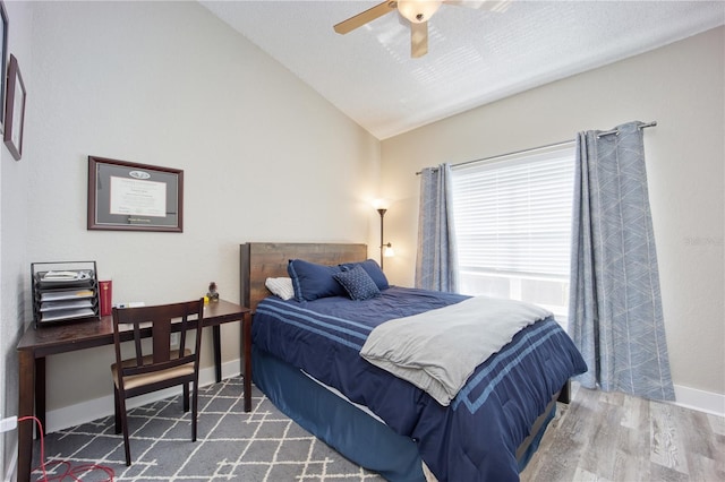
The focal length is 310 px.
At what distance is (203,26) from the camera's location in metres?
2.70

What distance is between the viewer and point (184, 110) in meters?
2.56

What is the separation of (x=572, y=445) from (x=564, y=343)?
60 centimetres

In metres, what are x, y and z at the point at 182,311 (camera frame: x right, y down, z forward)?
(-1.01, 0.40, 1.74)

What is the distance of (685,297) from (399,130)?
11.0 ft

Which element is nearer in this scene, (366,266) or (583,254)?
(583,254)

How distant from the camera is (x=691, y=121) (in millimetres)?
2344

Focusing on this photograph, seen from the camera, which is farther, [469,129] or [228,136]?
[469,129]

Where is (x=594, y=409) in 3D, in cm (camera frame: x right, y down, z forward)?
(170, 123, 226)

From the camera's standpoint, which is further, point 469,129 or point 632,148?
point 469,129

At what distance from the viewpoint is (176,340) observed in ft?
8.14

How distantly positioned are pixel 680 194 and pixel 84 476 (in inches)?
168

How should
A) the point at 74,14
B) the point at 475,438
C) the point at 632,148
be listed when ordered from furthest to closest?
the point at 632,148
the point at 74,14
the point at 475,438

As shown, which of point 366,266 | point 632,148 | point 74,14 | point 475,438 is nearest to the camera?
point 475,438

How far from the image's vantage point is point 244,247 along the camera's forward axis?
112 inches

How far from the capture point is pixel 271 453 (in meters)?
1.78

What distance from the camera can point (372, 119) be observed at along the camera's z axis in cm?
405

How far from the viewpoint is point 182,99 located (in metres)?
2.55

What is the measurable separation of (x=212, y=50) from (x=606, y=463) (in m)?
4.09

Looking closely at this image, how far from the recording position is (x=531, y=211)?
123 inches

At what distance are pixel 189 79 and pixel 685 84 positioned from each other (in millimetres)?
3955

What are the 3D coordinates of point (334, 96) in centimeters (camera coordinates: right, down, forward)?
(-33, -173, 369)

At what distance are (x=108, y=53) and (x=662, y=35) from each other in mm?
4138
